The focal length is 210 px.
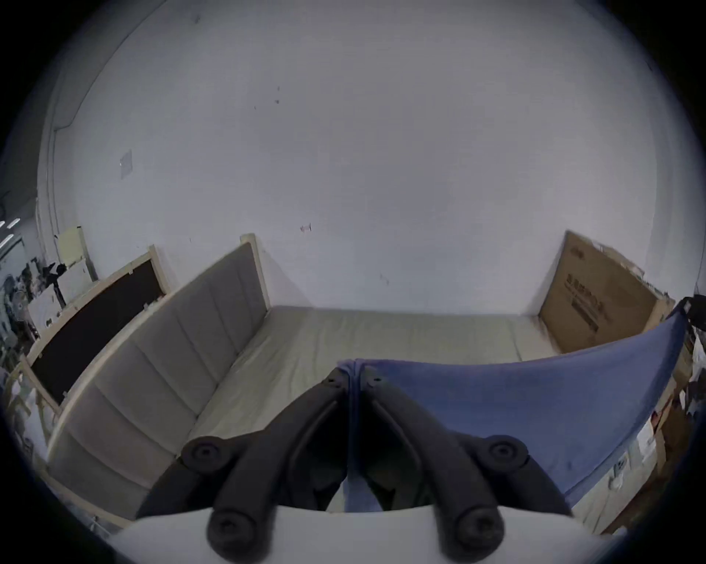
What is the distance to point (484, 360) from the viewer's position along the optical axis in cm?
66.6

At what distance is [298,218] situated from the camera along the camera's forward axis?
0.811 meters

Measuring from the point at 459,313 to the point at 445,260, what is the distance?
29.0 centimetres

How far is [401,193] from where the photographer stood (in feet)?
2.340

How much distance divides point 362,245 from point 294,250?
0.297 m

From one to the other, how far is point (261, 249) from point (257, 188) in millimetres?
280

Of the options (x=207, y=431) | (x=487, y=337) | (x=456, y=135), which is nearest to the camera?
(x=207, y=431)

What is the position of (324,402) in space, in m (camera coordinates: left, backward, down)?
(0.012, -0.076, 0.049)

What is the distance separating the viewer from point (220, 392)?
567 millimetres

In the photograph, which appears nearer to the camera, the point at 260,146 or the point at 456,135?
the point at 456,135

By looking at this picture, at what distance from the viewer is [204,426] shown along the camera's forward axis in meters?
0.446

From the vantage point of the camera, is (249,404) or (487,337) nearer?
(249,404)

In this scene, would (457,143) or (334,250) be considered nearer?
(457,143)

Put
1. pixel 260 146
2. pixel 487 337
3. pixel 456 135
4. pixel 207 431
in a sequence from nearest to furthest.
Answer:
pixel 207 431
pixel 456 135
pixel 260 146
pixel 487 337

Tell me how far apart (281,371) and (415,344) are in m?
0.515

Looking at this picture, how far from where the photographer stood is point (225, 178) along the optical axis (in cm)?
74.3

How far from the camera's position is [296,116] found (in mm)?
598

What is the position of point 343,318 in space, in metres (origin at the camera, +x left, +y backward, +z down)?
(0.042, -0.926, 0.158)

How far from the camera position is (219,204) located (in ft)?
2.646

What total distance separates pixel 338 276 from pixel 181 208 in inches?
37.14

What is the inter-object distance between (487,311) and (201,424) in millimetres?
1284

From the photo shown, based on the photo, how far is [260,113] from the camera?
592mm

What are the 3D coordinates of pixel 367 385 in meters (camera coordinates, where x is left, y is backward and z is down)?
(-0.006, -0.088, 0.047)
